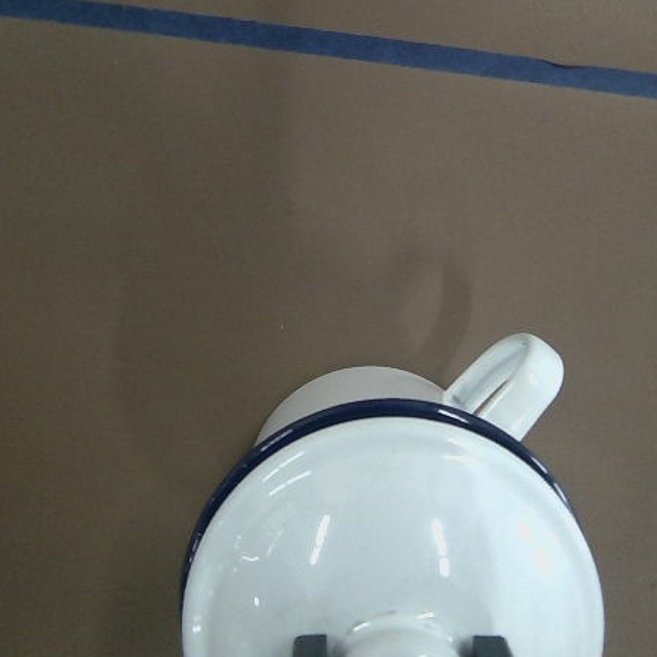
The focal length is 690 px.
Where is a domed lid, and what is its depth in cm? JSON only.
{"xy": [397, 537], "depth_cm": 16.3}
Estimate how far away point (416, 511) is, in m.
0.16
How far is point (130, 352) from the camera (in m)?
0.28
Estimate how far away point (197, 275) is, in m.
0.28
